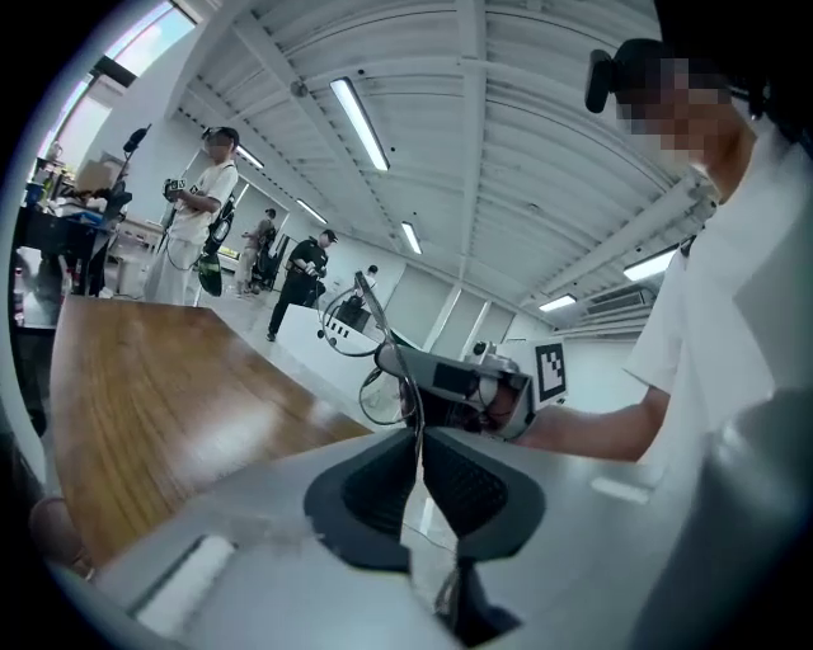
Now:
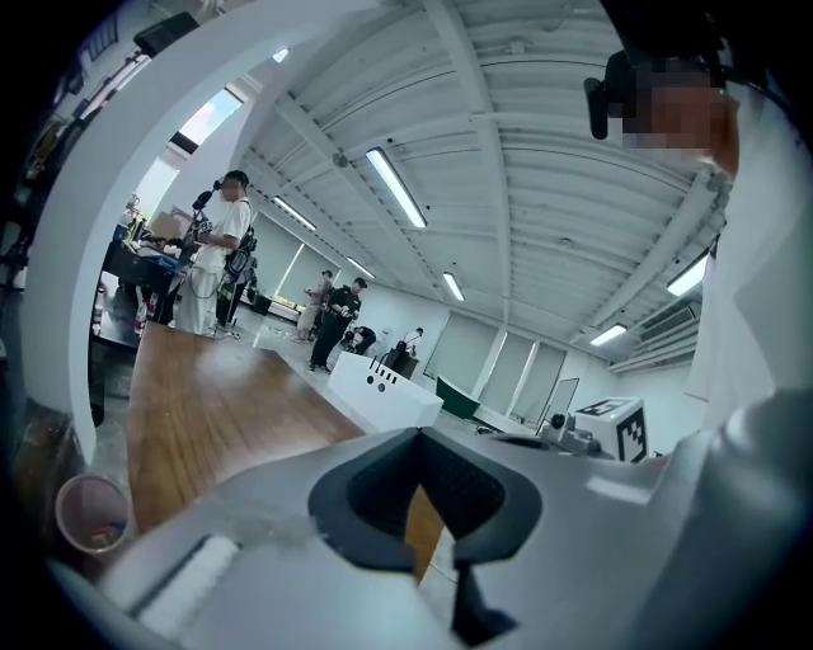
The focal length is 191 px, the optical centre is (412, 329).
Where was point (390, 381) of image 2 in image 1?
[342, 335]
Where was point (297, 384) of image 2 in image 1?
[240, 348]
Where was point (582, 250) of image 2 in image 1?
[547, 219]
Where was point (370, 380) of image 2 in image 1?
[320, 334]
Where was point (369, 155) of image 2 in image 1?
[333, 85]
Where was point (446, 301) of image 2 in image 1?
[403, 253]
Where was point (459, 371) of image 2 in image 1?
[411, 324]
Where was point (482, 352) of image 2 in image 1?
[434, 307]
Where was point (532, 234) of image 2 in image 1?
[500, 194]
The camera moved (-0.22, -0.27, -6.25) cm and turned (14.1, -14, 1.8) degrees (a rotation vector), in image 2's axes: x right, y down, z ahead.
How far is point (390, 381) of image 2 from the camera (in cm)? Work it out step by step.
Same point in image 1: (342, 335)
Lens distortion: small
Corrected for the turn = (342, 335) rotated by (-14.1, 14, -1.8) degrees = (391, 383)
Parallax in y = 383 - 381 = 2 px, too small to triangulate
Depth by eye ≈ 224.5 cm
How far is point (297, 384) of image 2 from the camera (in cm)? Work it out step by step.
Same point in image 1: (240, 348)
Lens distortion: too large to triangulate
Depth by eye ≈ 68.7 cm
